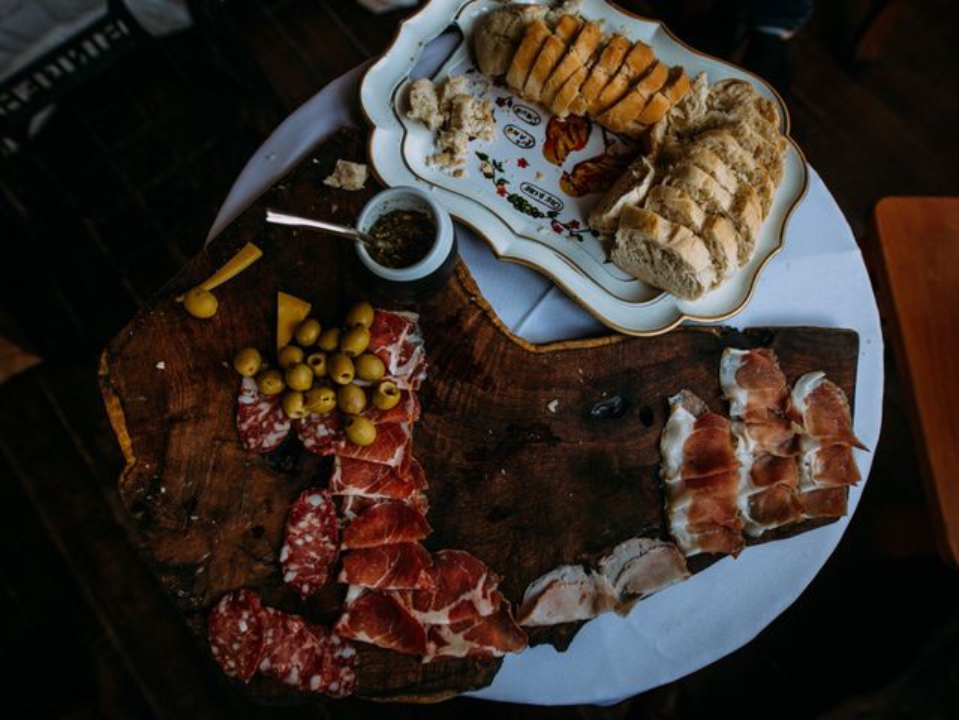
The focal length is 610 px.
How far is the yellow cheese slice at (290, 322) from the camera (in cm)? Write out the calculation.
Edges: (280, 292), (279, 349)
True span ≈ 4.5 cm
Apparent span = √((280 − 279)² + (349 − 292)²) = 57 px
Depth = focal length × true span / apparent span = 610 × 4.5 / 57 = 48.2 cm
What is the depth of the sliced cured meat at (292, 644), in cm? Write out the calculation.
Edges: (295, 615), (282, 684)
True span ≈ 5.1 cm
Apparent span = √((295 − 282)² + (684 − 615)²) = 70 px
Depth = focal length × true span / apparent span = 610 × 5.1 / 70 = 44.4 cm
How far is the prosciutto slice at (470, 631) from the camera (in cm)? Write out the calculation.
Edges: (427, 656), (523, 630)
True span ≈ 7.3 cm
Apparent span = √((523 − 427)² + (656 − 630)²) = 99 px
Depth = focal length × true span / apparent span = 610 × 7.3 / 99 = 45.0 cm
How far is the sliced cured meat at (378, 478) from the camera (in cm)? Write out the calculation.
Edges: (330, 479), (426, 481)
True span ≈ 7.3 cm
Apparent span = √((426 − 330)² + (481 − 479)²) = 96 px
Depth = focal length × true span / apparent span = 610 × 7.3 / 96 = 46.4 cm
